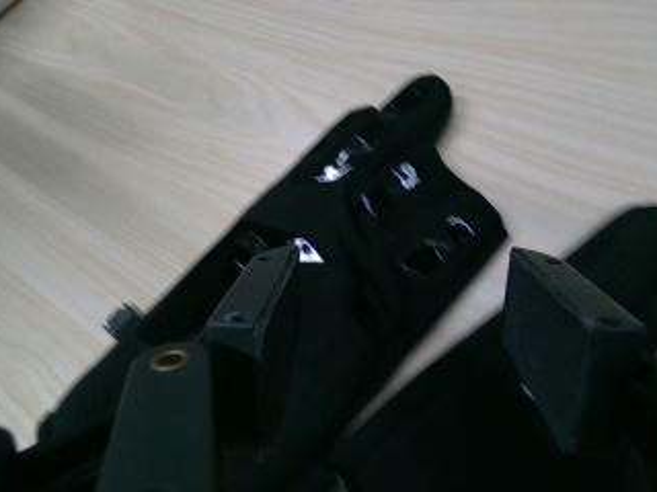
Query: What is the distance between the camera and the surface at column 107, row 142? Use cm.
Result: 26.4 centimeters
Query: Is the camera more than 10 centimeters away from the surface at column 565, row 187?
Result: yes
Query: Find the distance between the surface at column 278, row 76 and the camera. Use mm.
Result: 250 millimeters
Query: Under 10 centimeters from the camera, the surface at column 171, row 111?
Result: no
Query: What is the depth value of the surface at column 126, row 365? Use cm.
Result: 17.9 centimeters
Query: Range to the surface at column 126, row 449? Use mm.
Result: 51 millimeters
